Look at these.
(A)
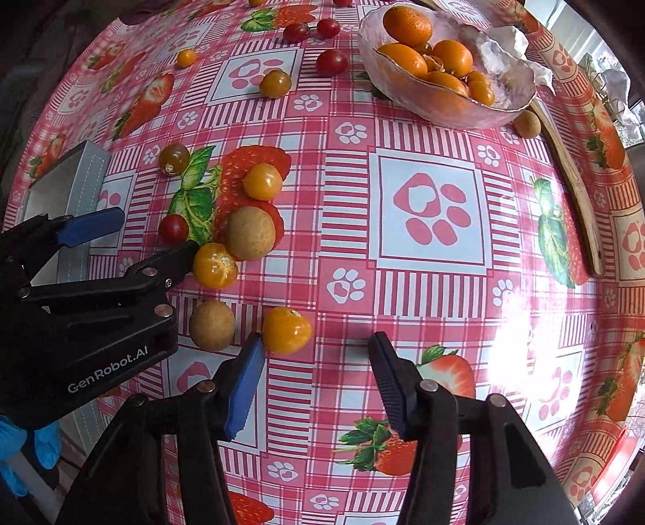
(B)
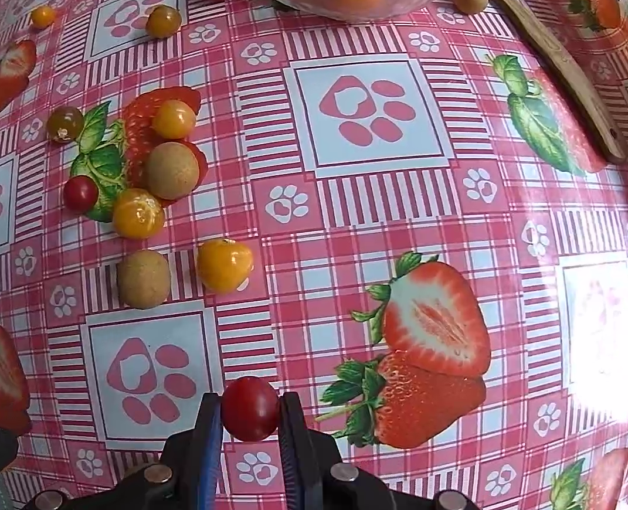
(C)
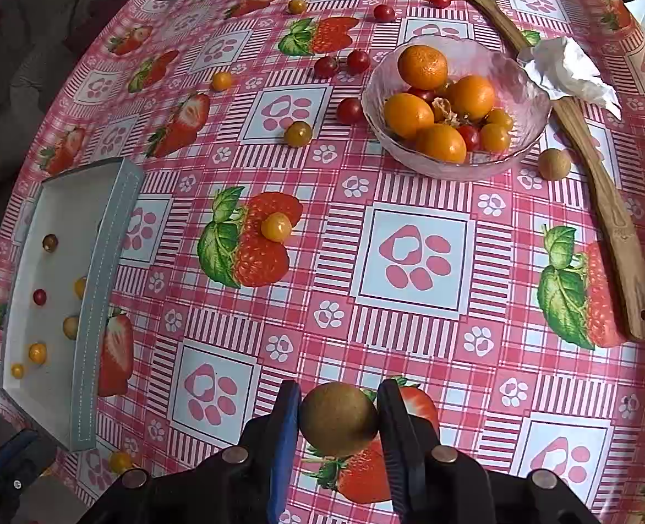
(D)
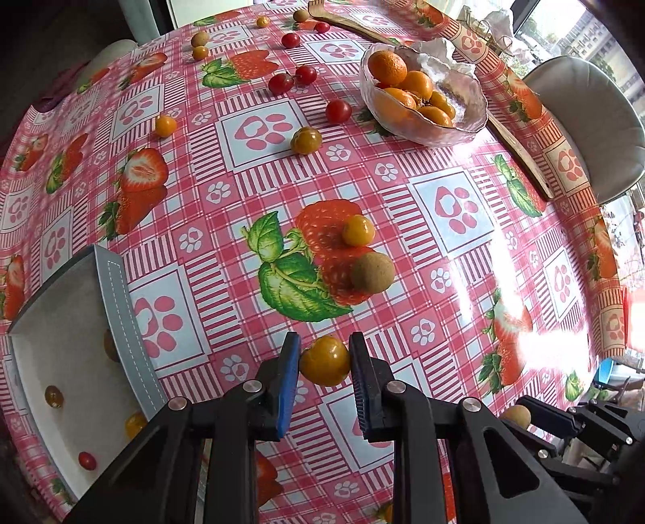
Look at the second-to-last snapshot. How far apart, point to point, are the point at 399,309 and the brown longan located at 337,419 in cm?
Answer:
12.2
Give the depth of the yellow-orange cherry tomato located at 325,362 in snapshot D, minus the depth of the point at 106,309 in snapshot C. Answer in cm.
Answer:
-16.9
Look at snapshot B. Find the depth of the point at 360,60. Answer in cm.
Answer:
18.2
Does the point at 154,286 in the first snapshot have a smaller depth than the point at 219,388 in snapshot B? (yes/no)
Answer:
yes
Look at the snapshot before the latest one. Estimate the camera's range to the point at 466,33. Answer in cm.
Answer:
26.9
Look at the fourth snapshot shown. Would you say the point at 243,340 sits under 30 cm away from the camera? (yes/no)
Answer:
yes
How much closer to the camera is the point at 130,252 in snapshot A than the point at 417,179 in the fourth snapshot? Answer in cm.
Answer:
4.0
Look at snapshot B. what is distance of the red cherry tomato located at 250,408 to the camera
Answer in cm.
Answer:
10.0
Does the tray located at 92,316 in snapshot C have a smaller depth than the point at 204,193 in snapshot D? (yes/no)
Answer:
no
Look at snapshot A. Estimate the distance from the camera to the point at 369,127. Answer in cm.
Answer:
13.6
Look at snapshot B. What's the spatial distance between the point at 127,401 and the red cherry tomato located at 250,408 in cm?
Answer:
9.5
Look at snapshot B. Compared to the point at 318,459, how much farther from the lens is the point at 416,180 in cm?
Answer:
9.2
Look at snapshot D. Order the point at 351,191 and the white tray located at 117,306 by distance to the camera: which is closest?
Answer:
white tray located at 117,306
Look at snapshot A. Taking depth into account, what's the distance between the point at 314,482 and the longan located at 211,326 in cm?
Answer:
12.2
